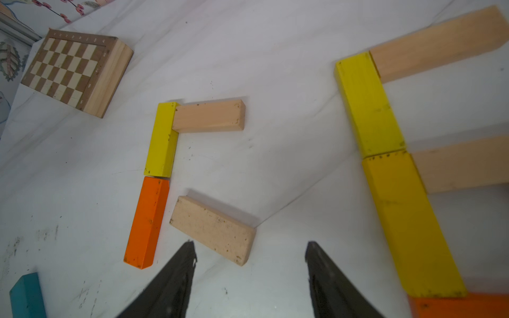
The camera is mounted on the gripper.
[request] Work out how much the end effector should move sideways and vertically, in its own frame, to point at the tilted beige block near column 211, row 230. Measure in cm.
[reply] left: 3.7 / down: 5.1
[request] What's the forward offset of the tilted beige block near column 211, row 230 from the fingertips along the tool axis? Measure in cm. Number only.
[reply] 6.0
